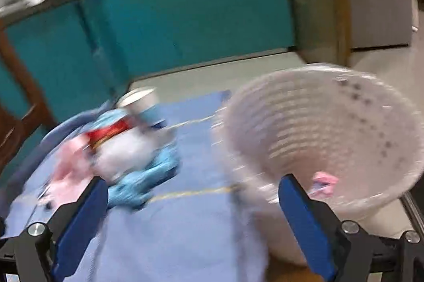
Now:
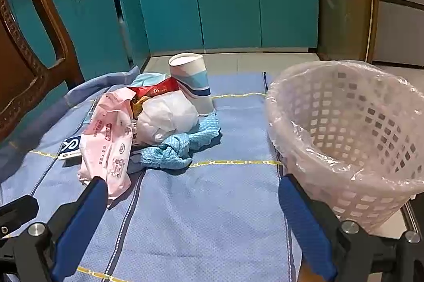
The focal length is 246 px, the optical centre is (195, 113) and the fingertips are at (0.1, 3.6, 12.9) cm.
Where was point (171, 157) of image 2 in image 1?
[129, 195]
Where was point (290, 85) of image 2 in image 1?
[242, 105]
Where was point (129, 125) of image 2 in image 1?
[89, 169]
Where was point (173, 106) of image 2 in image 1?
[125, 146]
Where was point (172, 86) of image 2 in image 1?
[128, 124]
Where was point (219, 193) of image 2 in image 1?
[174, 224]
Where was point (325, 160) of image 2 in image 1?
[267, 187]
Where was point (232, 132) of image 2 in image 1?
[190, 160]
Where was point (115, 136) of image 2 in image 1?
[79, 180]
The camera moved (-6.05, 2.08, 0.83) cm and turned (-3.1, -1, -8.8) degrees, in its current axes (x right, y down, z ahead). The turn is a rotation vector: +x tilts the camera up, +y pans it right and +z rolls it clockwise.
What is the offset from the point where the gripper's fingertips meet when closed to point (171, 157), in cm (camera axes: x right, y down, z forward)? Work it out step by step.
Match in image 1: (129, 195)
Lens distortion: too large to triangulate
Depth ≈ 27.5 cm
Right of the camera = (x − centre x) × depth ÷ focal length = (171 − 195) × 27.5 ÷ 246 = -2.7 cm
Down from the camera = (y − centre y) × depth ÷ focal length = (157 − 113) × 27.5 ÷ 246 = 4.9 cm
Offset = (right, down, depth) − fingertips = (-2.7, 4.9, 27.5) − (0.1, 3.6, 12.9) = (-2.8, 1.3, 14.6) cm
Between the fingers? no
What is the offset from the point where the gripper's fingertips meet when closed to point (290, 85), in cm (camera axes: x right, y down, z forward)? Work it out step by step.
Match in image 1: (242, 105)
Lens distortion: too large to triangulate
Depth ≈ 33.3 cm
Right of the camera ≈ 13.7 cm
Down from the camera ≈ -4.1 cm
Offset = (right, down, depth) − fingertips = (13.7, -4.1, 33.3) − (0.1, 3.6, 12.9) = (13.6, -7.7, 20.4) cm
Between the fingers? no
